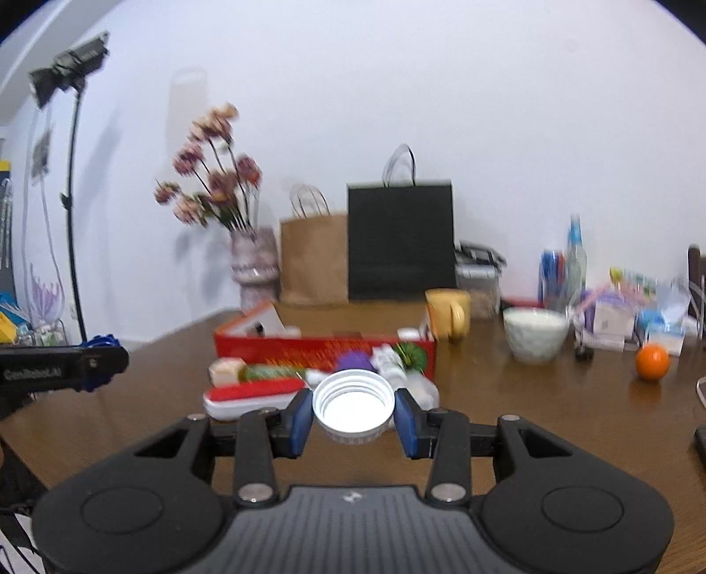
Tell me the distance from the viewpoint to point (250, 284). Measure in centimeters.
86.2 cm.
Hey, which is nearer the camera, point (542, 369) or point (568, 149)?
Point (542, 369).
Is point (524, 98) more distant from the camera than 200 cm?
No.
Is point (125, 286) or is point (335, 492) the farther one from the camera?
Point (125, 286).
Tell me the distance from the viewpoint to point (82, 309). Measure in centimeters.
127.7 cm.
